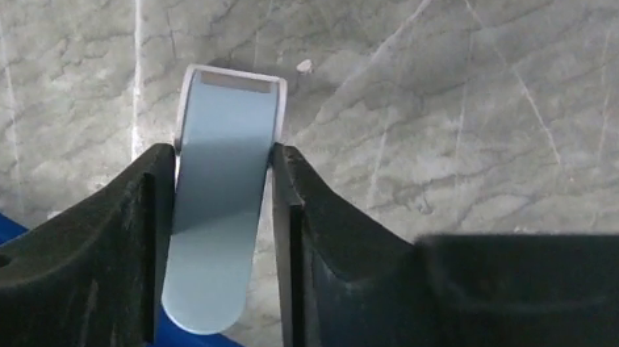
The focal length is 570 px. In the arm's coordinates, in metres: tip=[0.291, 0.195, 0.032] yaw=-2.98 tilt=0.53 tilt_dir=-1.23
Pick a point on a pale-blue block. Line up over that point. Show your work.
Pale-blue block: pixel (230, 113)
Where the gripper would land: (223, 162)
Offset right in the picture ≈ 0.002 m
Offset up in the picture ≈ 0.016 m
Picture right, in the arm's axes = (cos(yaw), sin(yaw)) = (cos(-2.98), sin(-2.98)) = (-0.987, -0.161)
Picture up, in the arm's axes = (-sin(yaw), cos(yaw)) = (0.161, -0.987)
Move = offset right × picture right + offset up × picture up = 0.002 × (-0.987, -0.161) + 0.016 × (0.161, -0.987) = (0.001, -0.016) m
Target = tip + move = (0.291, 0.195) + (0.001, -0.016) = (0.292, 0.179) m
Length of the move = √(0.001² + (-0.016)²) = 0.016 m
Already lined up (within 0.02 m)? 0.016 < 0.02, so yes
